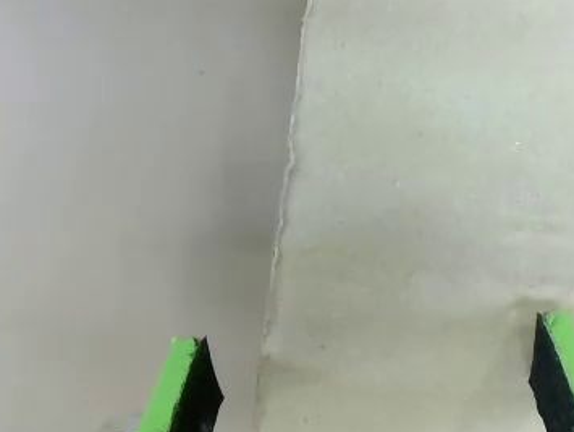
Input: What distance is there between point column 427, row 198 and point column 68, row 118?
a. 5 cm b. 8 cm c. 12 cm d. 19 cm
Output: d
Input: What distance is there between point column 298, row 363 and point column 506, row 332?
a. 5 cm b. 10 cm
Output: a
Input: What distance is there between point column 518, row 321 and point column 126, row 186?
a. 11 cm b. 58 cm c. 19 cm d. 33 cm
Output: c
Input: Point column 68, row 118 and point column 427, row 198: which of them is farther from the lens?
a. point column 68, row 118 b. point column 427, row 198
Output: a
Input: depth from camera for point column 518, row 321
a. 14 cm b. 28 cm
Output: a
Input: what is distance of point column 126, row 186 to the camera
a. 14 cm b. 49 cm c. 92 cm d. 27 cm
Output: d
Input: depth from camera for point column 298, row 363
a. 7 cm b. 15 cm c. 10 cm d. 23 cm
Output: b
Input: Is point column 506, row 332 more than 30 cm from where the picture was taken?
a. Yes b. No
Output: b
